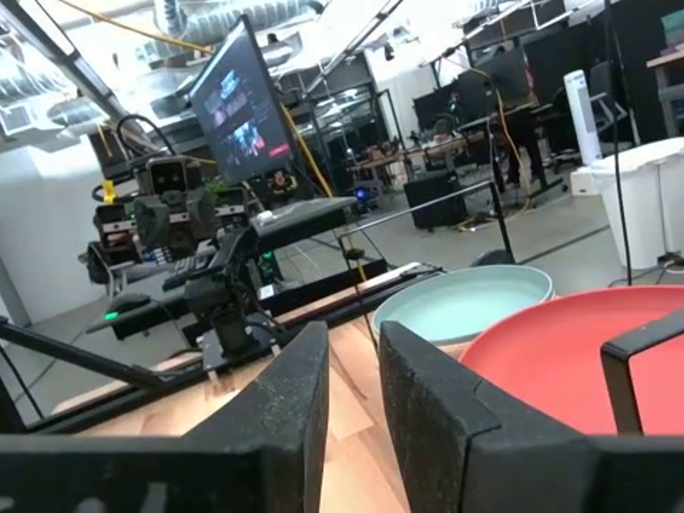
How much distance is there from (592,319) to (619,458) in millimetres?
373

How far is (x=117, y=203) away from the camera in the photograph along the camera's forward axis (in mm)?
562

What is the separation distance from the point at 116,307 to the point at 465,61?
4.89 metres

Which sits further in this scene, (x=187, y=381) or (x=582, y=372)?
(x=187, y=381)

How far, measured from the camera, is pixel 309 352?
0.286ft

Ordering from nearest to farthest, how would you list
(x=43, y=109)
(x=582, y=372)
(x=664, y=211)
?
(x=582, y=372) < (x=664, y=211) < (x=43, y=109)

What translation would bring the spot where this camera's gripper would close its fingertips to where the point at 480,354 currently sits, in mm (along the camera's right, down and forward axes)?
(99, 54, 242)

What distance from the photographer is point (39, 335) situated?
2.174ft

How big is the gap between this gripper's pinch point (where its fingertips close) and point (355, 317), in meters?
0.68

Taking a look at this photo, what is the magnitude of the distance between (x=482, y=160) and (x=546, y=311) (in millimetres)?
4300

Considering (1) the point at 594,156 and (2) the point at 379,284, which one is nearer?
(2) the point at 379,284

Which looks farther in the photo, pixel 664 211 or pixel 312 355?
pixel 664 211

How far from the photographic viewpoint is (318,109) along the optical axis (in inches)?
203.37

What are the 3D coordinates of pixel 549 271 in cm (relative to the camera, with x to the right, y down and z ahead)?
(123.5, 9.0, 283.0)

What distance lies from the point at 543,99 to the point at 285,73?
2640mm

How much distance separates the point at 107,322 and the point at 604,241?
2.95 metres

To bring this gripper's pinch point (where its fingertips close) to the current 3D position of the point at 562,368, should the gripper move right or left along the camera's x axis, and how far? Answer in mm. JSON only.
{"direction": "right", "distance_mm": 161}

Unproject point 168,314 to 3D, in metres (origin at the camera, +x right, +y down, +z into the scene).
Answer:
(-0.448, 0.149, 1.165)

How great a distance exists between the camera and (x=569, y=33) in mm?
4377

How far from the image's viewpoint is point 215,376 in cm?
70.1

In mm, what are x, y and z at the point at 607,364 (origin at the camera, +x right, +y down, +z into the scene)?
(107, 43, 191)

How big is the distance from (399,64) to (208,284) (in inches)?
202.84

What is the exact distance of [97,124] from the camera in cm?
477.9

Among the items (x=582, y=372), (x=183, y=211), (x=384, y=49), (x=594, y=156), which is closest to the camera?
(x=582, y=372)

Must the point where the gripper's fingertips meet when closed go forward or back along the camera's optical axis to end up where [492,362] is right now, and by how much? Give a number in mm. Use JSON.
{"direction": "forward", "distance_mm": 241}

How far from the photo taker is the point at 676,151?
2395 millimetres

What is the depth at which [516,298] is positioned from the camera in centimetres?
52.3
